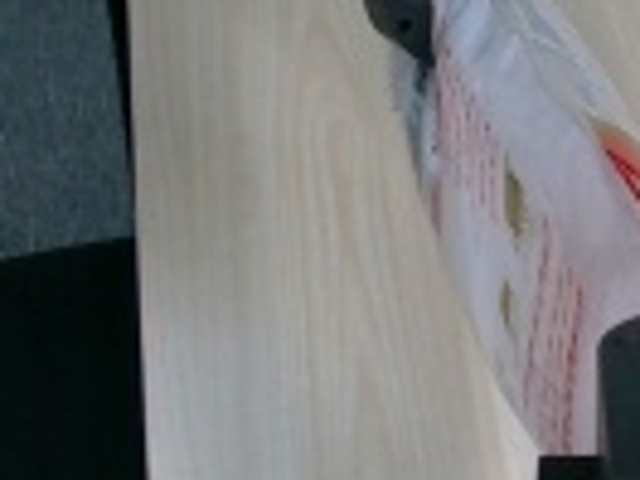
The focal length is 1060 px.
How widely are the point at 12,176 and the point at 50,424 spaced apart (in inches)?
31.29

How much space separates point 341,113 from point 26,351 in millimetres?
156

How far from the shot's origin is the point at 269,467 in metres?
0.333

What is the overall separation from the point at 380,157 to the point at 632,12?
0.123m

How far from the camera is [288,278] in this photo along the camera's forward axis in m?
0.369

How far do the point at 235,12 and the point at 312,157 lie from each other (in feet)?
0.255

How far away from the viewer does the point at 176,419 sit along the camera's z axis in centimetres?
34.6

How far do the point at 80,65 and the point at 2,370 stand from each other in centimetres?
85.8

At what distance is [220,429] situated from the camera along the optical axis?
34.3 centimetres

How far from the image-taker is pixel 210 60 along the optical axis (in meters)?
0.426

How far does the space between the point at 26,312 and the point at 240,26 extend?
142mm

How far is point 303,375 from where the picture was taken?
1.145 feet

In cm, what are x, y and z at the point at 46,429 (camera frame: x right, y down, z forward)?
(-9.9, 7.2, 42.9)

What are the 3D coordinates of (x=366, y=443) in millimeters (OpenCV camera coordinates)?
(15, 64, 333)

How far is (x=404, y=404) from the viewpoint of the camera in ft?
1.109

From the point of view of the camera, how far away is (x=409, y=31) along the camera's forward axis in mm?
235

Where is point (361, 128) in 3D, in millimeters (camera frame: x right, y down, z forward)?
(17, -41, 400)

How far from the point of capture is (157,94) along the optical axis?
1.378 ft
